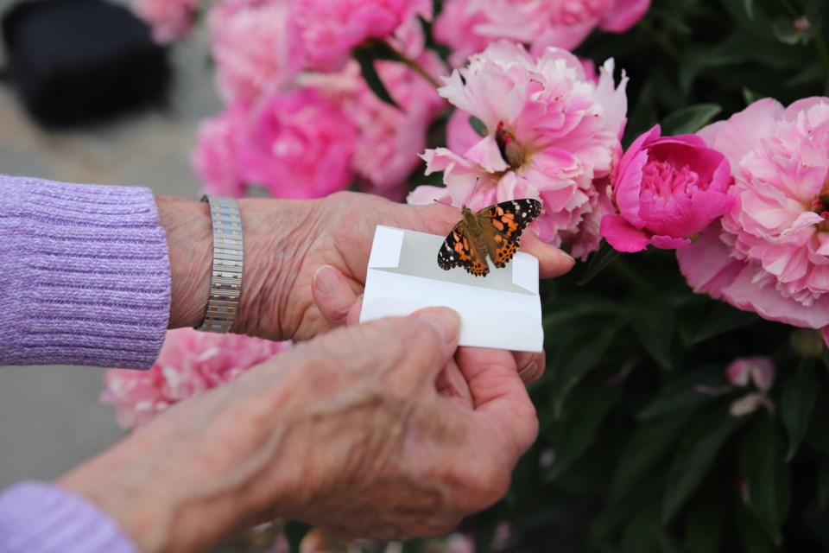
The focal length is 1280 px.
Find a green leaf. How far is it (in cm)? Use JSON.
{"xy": [766, 476], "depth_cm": 65.2}
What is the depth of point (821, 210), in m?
0.543
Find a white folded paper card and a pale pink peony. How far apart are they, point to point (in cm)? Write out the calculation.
White folded paper card: pixel (453, 289), depth ~ 59.7 cm
Pale pink peony: pixel (532, 136), depth ~ 56.9 cm
Gap in the image plane ~ 7.6 cm
Depth gap = 59.7 - 56.9 = 2.8 cm
Straight-line distance = sqrt(gap in the image plane**2 + depth gap**2) = sqrt(7.6**2 + 2.8**2) = 8.1 cm
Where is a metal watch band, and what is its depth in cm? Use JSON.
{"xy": [224, 263], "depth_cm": 66.2}
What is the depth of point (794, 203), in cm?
53.9
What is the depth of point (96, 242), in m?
0.638
